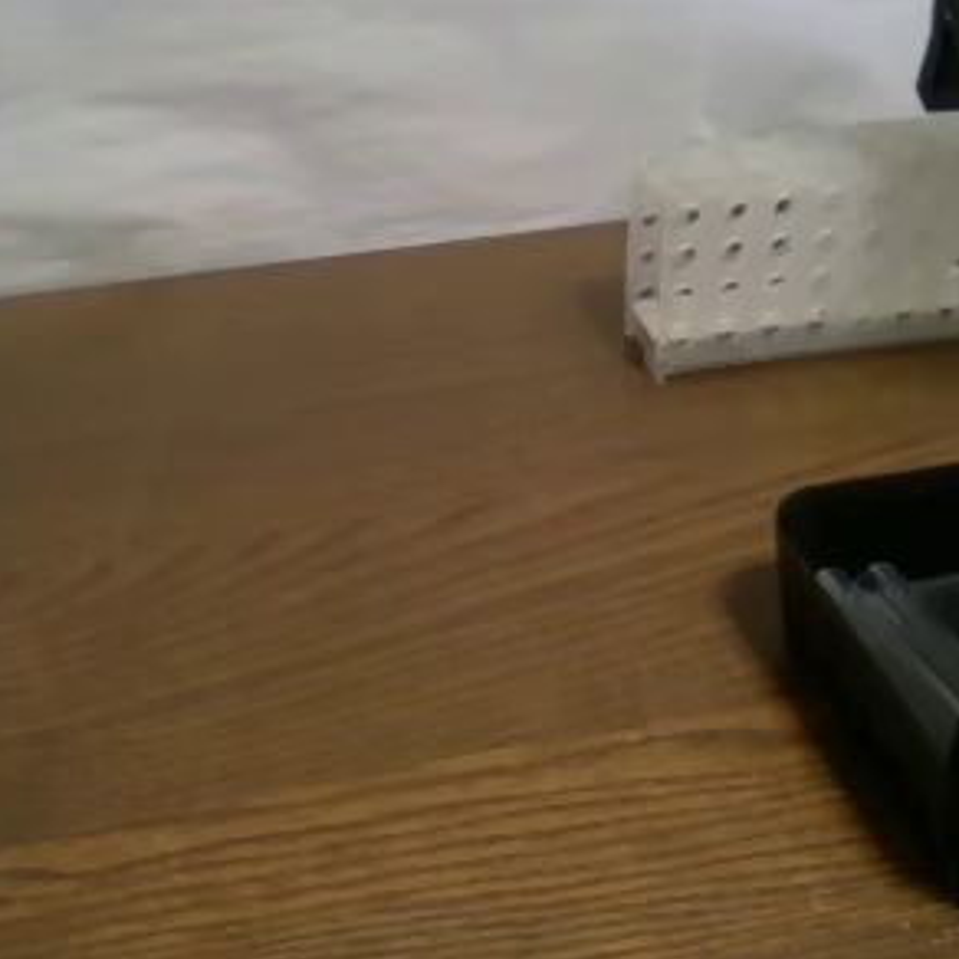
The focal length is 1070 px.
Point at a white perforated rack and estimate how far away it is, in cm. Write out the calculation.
Pixel: (819, 238)
Edge pixels: (830, 130), (850, 346)
Apparent size = √((850 - 830)² + (346 - 130)²) = 217 px
True size ≈ 10.1 cm
Depth = focal length · true size / apparent size = 1070 · 10.1 / 217 = 49.8 cm
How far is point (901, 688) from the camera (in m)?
0.27
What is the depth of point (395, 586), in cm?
38.0
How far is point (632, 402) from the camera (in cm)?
47.6
